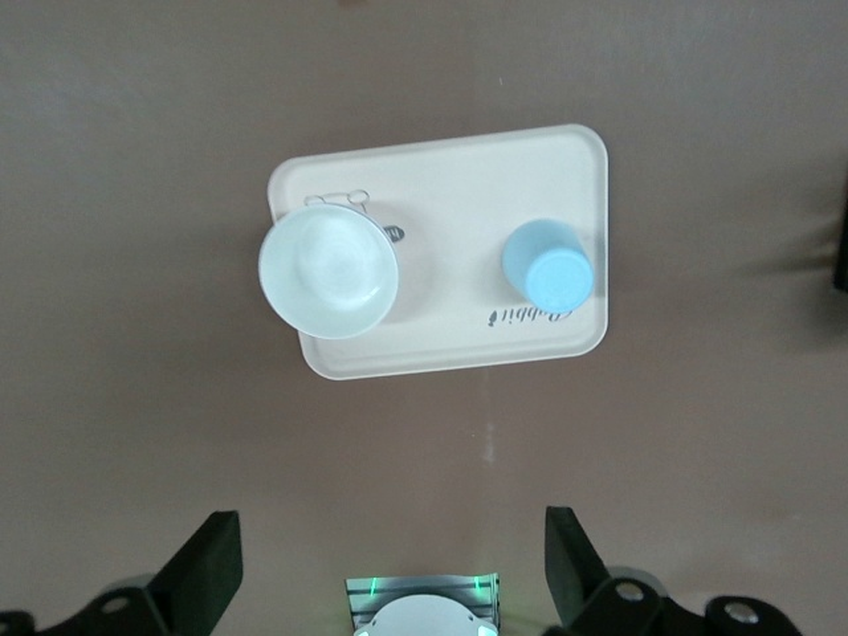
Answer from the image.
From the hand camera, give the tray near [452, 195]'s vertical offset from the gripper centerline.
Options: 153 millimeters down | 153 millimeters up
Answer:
153 millimeters up
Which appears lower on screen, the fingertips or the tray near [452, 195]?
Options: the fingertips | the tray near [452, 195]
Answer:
the fingertips
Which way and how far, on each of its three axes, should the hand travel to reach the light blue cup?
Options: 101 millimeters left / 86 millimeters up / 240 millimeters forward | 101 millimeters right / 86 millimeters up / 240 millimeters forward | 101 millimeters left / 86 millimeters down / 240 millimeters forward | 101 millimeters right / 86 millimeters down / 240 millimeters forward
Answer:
101 millimeters right / 86 millimeters up / 240 millimeters forward
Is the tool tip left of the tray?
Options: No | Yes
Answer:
Yes
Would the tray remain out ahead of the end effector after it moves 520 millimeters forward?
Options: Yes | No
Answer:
No
